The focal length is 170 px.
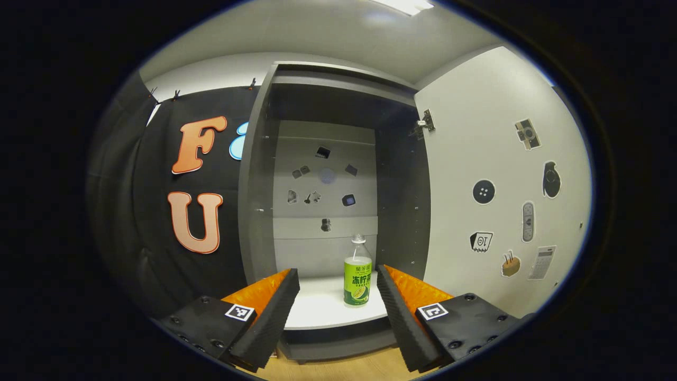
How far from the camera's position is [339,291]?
416mm

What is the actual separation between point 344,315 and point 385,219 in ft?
1.18

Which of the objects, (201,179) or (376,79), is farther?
(201,179)

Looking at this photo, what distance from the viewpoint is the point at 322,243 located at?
53.1cm

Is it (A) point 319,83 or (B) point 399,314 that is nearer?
(B) point 399,314

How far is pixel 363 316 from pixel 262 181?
405 millimetres

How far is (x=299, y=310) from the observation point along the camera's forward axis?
0.990 feet

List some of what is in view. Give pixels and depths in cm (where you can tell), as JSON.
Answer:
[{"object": "grey cabinet", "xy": [254, 185], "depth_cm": 26.6}, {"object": "clear bottle", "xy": [358, 275]}]

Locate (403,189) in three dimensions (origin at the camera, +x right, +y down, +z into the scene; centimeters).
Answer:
(18.8, -0.7, 45.5)

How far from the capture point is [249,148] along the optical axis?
0.23m

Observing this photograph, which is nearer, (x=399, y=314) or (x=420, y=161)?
(x=399, y=314)

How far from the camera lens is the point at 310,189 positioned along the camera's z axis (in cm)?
55.4

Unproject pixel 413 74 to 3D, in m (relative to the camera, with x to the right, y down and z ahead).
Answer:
(0.875, -1.535, 1.354)

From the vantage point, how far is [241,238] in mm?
212

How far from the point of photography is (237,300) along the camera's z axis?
0.08 metres

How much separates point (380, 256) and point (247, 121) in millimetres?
886

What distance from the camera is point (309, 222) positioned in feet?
1.74

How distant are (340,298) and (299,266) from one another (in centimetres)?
19.3
